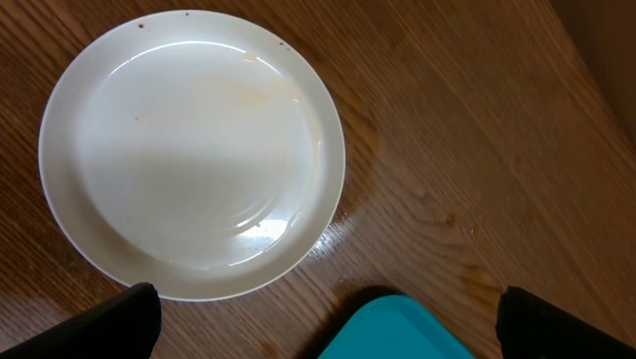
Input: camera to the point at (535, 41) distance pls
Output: around 0.362 m
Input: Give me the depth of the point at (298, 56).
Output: around 0.250 m
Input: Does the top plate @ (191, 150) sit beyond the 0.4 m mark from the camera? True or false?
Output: false
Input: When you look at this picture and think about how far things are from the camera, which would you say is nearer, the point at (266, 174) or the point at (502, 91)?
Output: the point at (266, 174)
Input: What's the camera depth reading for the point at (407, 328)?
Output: around 0.305 m
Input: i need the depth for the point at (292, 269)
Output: around 0.276 m
